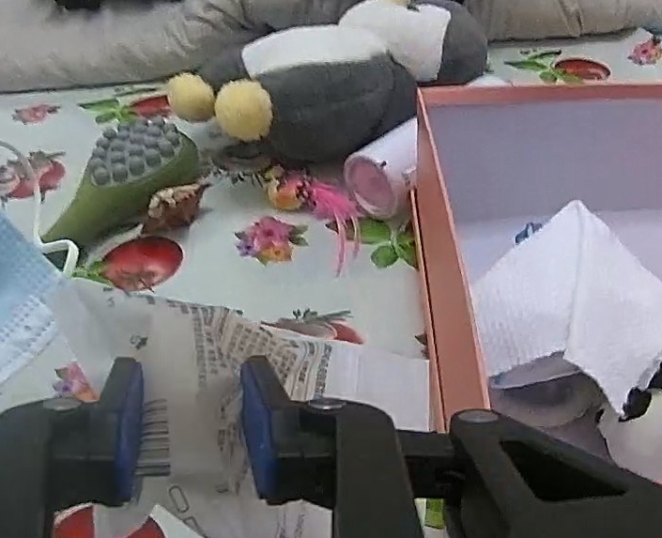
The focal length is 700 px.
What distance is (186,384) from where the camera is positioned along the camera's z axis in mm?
143

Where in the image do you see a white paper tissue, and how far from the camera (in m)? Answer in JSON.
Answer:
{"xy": [578, 284], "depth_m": 0.358}

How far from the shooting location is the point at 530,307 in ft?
1.164

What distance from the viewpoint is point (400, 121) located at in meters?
0.619

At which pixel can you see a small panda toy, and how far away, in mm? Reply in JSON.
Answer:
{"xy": [652, 425], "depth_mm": 340}

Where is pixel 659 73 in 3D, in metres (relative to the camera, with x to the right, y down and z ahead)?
(0.403, -0.218, 0.748)

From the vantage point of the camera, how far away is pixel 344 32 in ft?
2.064

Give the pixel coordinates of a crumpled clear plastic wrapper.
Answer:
(175, 367)

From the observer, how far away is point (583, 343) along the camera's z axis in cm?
33.1

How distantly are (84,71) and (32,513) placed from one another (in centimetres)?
79.6

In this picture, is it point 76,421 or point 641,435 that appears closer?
point 76,421

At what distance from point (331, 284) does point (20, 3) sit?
0.669 m

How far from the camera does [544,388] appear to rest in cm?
40.5

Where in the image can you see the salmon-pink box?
(445, 302)

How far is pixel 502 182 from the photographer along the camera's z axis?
0.547 metres

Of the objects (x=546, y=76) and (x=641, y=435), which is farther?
(x=546, y=76)

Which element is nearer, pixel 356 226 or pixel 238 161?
pixel 356 226

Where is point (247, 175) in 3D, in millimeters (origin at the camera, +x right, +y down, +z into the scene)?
(-76, -86, 632)

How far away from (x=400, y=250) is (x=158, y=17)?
46.6cm

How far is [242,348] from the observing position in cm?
14.8

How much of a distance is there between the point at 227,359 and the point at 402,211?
433 millimetres
